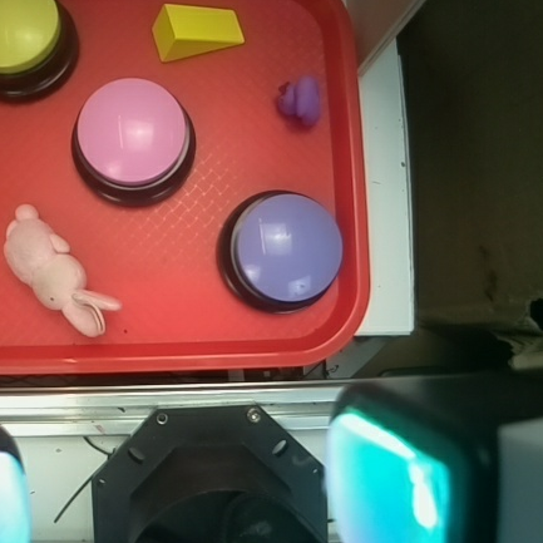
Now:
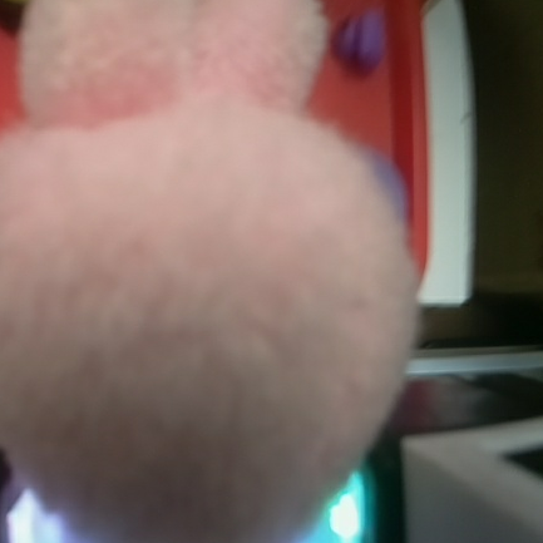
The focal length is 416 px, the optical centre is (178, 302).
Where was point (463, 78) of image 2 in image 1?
[400, 128]
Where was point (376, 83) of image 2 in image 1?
[318, 136]
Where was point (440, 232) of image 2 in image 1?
[385, 269]
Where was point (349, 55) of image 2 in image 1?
[290, 114]
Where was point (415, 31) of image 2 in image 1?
[351, 89]
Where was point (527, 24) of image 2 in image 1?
[461, 74]
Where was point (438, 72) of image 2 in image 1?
[376, 124]
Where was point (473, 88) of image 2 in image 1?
[411, 137]
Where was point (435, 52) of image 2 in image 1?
[373, 106]
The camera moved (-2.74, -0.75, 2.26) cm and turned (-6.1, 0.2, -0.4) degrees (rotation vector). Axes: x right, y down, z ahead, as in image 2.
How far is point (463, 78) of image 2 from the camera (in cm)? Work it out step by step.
In image 1: (400, 128)
Lens distortion: too large to triangulate
Depth by eye ~ 26.0 cm
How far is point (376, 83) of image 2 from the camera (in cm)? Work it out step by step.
In image 1: (318, 136)
Lens distortion: too large to triangulate
Depth by eye ~ 25.4 cm
